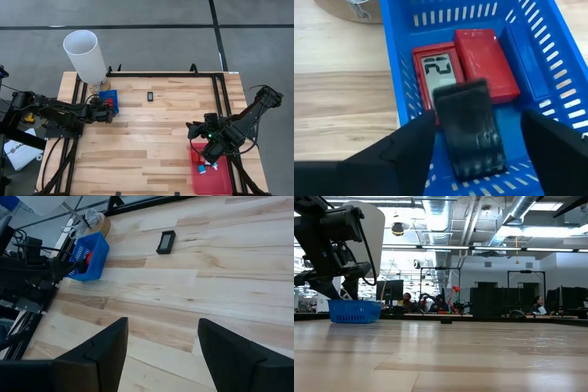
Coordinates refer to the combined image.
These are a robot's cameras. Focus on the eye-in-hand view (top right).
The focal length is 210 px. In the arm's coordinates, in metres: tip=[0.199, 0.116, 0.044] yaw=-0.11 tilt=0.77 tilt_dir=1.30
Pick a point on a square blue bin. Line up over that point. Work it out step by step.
Square blue bin: pixel (538, 60)
Spot straight below the gripper: (472, 127)
Offset right in the image ≈ 0.052 m
Offset up in the image ≈ 0.051 m
Image right, in the arm's axes = (cos(yaw), sin(yaw)) = (cos(-0.11), sin(-0.11)) = (0.994, -0.110)
Image up, in the arm's axes = (-sin(yaw), cos(yaw)) = (0.110, 0.994)
Move = offset right · image right + offset up · image up = 0.052 · (0.994, -0.110) + 0.051 · (0.110, 0.994) = (0.057, 0.045) m
New position = tip + move = (0.199, 0.116) + (0.057, 0.045) = (0.256, 0.161) m
Distance to move = √(0.057² + 0.045²) = 0.073 m
Lined up to begin with (within 0.02 m)? 0.073 ≥ 0.02, so no
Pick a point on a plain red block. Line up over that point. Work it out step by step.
Plain red block: pixel (484, 67)
Spot straight below the gripper: (472, 127)
Offset right in the image ≈ 0.012 m
Offset up in the image ≈ 0.047 m
Image right, in the arm's axes = (cos(yaw), sin(yaw)) = (cos(-0.11), sin(-0.11)) = (0.994, -0.110)
Image up, in the arm's axes = (-sin(yaw), cos(yaw)) = (0.110, 0.994)
Move = offset right · image right + offset up · image up = 0.012 · (0.994, -0.110) + 0.047 · (0.110, 0.994) = (0.017, 0.045) m
New position = tip + move = (0.199, 0.116) + (0.017, 0.045) = (0.216, 0.161) m
Distance to move = √(0.017² + 0.045²) = 0.048 m
Lined up to begin with (within 0.02 m)? 0.048 ≥ 0.02, so no
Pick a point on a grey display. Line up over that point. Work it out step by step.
Grey display: pixel (436, 73)
Spot straight below the gripper: (472, 127)
Offset right in the image ≈ -0.023 m
Offset up in the image ≈ 0.045 m
Image right, in the arm's axes = (cos(yaw), sin(yaw)) = (cos(-0.11), sin(-0.11)) = (0.994, -0.110)
Image up, in the arm's axes = (-sin(yaw), cos(yaw)) = (0.110, 0.994)
Move = offset right · image right + offset up · image up = -0.023 · (0.994, -0.110) + 0.045 · (0.110, 0.994) = (-0.018, 0.047) m
New position = tip + move = (0.199, 0.116) + (-0.018, 0.047) = (0.181, 0.163) m
Distance to move = √((-0.018)² + 0.047²) = 0.050 m
Lined up to begin with (within 0.02 m)? 0.050 ≥ 0.02, so no
